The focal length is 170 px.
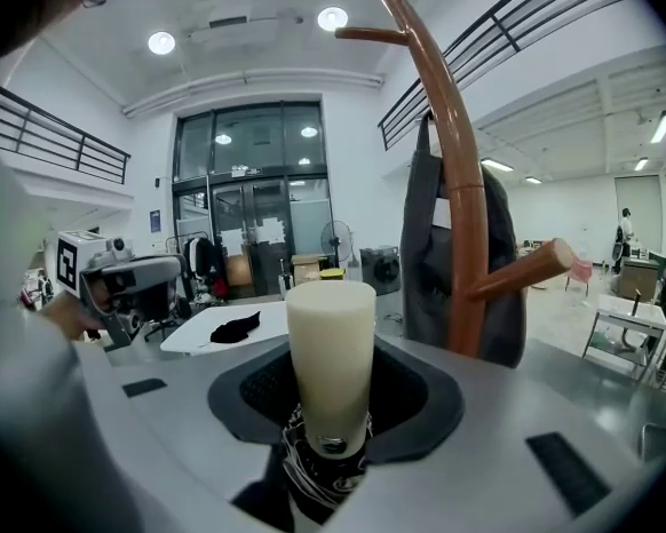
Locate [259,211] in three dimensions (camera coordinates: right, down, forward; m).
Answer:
(-1.514, -1.114, 3.274)

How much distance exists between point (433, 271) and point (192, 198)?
4364mm

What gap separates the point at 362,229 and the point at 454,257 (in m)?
3.31

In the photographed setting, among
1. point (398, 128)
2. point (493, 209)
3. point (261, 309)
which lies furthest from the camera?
point (398, 128)

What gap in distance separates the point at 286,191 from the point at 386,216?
83.02 inches

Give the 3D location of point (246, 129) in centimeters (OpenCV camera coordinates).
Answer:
(-186.4, -285.2, 281.3)

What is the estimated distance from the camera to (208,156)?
277.4cm

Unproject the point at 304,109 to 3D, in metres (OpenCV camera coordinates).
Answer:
(-0.644, -3.421, 2.905)

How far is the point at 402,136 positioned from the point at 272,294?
4001 mm

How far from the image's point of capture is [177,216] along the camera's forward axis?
2931 mm

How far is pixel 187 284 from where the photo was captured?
3.25 metres

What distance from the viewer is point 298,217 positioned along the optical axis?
3.43 meters

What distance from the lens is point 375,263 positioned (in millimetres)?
3034

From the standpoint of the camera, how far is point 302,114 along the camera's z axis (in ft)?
9.62

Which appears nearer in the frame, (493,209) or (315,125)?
(493,209)

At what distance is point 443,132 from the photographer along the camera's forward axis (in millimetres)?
104

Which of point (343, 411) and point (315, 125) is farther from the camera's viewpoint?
point (315, 125)

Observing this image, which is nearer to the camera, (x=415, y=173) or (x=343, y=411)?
(x=343, y=411)

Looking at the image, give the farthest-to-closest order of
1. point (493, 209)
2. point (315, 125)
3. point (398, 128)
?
point (315, 125), point (398, 128), point (493, 209)

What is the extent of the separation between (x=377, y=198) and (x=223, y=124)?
3.74 meters

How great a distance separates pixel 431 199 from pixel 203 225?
4.15m

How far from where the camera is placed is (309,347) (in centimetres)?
7.7

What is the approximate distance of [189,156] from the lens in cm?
267.7
